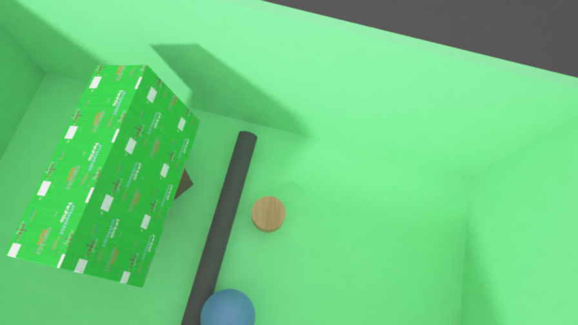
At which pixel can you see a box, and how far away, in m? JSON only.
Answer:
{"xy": [110, 178], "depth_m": 0.308}

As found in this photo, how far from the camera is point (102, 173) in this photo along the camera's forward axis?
11.81 inches

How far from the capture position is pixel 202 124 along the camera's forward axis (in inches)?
20.13

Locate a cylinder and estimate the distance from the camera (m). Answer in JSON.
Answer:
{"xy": [268, 214], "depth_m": 0.457}

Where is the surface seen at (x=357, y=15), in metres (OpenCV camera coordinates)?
(0.260, -0.563, 1.489)

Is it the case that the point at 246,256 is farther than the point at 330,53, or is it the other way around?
the point at 246,256

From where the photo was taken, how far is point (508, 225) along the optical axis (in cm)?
40.7

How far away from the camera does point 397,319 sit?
450 millimetres

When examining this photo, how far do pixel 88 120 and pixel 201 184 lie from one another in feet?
0.588

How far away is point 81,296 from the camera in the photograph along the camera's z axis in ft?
1.417

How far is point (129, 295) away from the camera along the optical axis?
43.6 centimetres

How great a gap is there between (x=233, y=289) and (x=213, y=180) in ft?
0.462

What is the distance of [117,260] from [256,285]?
0.176 m

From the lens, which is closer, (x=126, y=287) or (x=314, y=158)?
(x=126, y=287)

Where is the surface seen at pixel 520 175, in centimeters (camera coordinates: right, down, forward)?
(24.1, 1.3, 40.6)

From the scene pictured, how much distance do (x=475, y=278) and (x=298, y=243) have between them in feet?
0.672

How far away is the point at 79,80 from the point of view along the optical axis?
517mm

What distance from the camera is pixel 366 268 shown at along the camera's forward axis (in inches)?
18.35

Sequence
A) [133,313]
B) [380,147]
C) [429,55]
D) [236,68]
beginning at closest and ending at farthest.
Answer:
1. [429,55]
2. [236,68]
3. [133,313]
4. [380,147]
